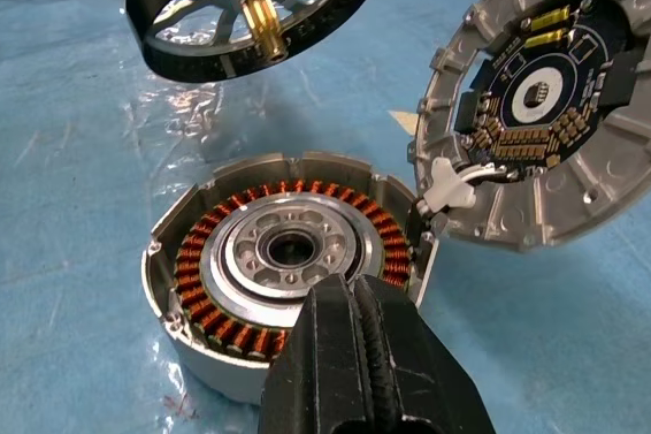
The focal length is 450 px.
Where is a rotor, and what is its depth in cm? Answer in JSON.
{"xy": [252, 10], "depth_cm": 14.9}
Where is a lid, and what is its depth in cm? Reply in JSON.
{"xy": [550, 104], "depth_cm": 12.3}
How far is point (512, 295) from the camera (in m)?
0.17
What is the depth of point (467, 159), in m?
0.14
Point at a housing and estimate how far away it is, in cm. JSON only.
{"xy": [285, 258], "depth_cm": 15.5}
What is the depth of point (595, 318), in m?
0.16
